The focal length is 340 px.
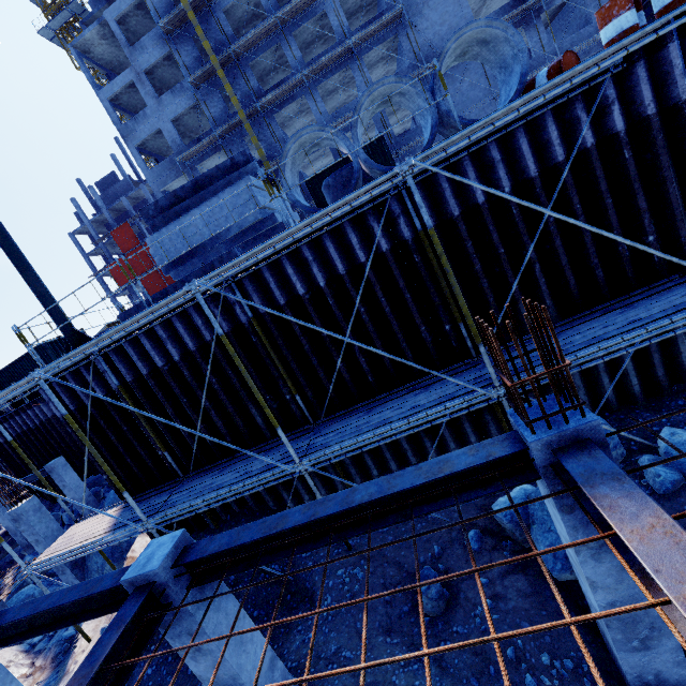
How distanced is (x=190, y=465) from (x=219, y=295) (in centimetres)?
471

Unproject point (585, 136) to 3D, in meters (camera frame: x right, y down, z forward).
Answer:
(4.31, -3.66, 6.09)

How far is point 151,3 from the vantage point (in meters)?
26.5

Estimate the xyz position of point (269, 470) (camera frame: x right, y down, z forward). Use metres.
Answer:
(-1.55, 2.69, 7.26)

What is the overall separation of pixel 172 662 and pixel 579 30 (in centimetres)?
3905

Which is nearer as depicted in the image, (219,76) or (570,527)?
(570,527)

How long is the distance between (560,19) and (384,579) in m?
40.2

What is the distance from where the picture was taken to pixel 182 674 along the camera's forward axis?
22.7 feet

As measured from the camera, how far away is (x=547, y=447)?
10.2 ft

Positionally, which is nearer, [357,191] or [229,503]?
[357,191]

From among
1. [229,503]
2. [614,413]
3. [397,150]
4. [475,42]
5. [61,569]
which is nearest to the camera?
[475,42]

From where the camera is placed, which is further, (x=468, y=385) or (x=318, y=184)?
(x=318, y=184)

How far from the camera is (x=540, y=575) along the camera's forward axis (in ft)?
16.9

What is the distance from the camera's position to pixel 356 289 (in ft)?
24.1

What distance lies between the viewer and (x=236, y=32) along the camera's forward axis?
29656mm

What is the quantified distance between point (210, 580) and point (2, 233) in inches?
396

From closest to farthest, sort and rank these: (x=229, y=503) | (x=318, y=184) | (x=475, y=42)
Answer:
1. (x=475, y=42)
2. (x=229, y=503)
3. (x=318, y=184)

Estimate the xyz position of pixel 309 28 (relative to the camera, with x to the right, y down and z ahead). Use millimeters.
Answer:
(-2689, -25051, 27312)

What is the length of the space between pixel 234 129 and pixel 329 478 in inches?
1172

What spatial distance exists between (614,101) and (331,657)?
1063 cm

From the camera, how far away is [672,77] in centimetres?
575

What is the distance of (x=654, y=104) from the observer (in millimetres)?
5867

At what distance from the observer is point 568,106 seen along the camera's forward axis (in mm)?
6047
